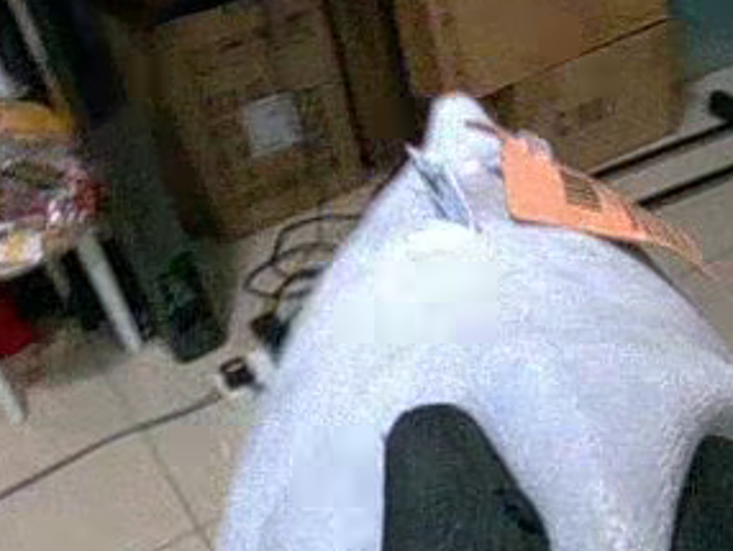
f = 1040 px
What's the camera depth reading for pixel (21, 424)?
152.6 cm
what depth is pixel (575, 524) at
6.9 cm
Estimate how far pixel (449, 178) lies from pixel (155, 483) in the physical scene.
123.5 cm
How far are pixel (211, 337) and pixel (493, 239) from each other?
143.5 cm
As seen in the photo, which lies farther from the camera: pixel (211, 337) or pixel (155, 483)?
pixel (211, 337)
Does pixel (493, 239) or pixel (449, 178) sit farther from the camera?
pixel (449, 178)
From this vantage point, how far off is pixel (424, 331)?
12.1 cm
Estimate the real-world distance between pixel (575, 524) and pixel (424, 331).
5.3 cm
